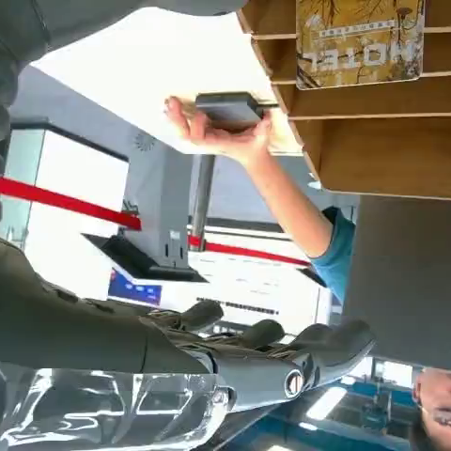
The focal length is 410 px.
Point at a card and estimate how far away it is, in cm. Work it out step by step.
Pixel: (359, 37)
Endpoints: (296, 44), (423, 44)
Apparent span = 423 - 296 = 127 px
Actual span ≈ 5.4 cm
Depth = focal length × actual span / apparent span = 410 × 5.4 / 127 = 17.4 cm
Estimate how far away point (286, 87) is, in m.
0.222
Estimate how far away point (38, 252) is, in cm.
305.9
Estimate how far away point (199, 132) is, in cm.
53.4
